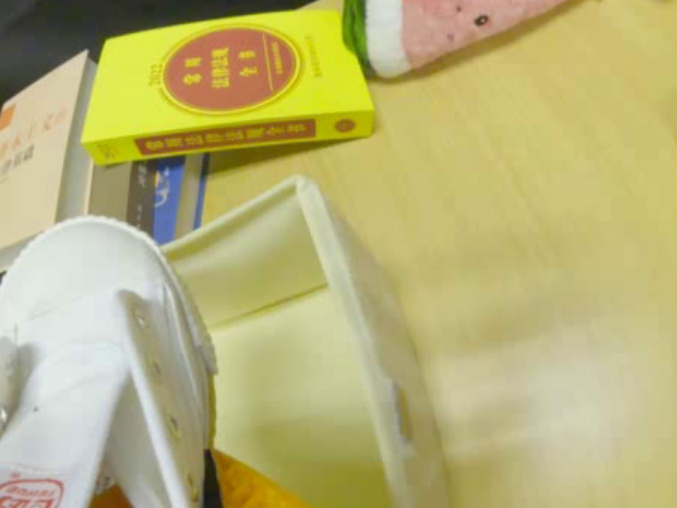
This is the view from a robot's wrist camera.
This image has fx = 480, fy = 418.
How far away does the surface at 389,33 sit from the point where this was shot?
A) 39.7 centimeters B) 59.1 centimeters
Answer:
A
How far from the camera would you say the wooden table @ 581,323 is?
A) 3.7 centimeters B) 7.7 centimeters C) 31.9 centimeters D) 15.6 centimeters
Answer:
C
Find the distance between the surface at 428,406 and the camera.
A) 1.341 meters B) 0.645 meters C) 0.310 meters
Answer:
C
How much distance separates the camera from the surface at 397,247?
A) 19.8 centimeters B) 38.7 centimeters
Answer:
B
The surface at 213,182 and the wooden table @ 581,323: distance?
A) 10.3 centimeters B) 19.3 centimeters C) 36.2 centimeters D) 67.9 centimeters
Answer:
C
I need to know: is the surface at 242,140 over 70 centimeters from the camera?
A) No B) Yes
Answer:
A
